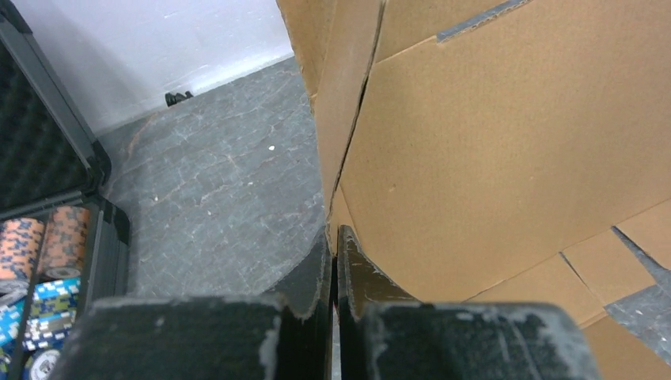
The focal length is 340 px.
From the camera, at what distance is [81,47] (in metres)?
0.429

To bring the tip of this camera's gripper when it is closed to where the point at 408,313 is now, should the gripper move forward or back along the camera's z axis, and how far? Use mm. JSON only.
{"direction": "back", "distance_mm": 116}

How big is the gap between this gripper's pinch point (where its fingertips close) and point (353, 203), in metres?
0.041

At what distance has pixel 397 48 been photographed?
0.152 meters

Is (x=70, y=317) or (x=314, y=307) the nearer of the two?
(x=314, y=307)

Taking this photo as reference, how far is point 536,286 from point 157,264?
0.397 meters

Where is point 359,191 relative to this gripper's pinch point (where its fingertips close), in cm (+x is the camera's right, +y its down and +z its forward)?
(1.2, -1.8, 3.6)

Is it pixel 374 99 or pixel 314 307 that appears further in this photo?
pixel 374 99

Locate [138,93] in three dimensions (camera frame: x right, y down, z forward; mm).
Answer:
(-302, -145, 504)

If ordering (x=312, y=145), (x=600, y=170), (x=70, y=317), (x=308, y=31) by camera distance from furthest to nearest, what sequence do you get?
1. (x=312, y=145)
2. (x=70, y=317)
3. (x=600, y=170)
4. (x=308, y=31)

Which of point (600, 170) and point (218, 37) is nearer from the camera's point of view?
point (600, 170)

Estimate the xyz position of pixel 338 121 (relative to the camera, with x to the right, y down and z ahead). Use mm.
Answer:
(-1, -31, 154)

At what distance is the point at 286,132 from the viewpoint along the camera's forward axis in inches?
17.69

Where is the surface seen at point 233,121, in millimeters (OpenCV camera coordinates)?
(-149, -96, 472)

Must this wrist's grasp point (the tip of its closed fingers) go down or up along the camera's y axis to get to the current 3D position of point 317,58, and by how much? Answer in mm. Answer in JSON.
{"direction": "up", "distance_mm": 72}

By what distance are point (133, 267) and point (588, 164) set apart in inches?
17.83

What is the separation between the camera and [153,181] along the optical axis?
0.441 meters

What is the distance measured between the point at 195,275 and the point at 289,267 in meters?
0.105

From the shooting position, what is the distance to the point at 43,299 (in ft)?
1.004

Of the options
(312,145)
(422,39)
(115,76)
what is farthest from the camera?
(115,76)

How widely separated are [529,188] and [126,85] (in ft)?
1.738

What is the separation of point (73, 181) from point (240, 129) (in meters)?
0.199

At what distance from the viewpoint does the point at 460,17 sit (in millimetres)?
154

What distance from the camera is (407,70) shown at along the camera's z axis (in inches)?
6.27

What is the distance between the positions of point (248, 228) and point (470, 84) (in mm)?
292

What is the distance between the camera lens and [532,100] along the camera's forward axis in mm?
195

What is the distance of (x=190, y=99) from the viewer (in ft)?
1.653
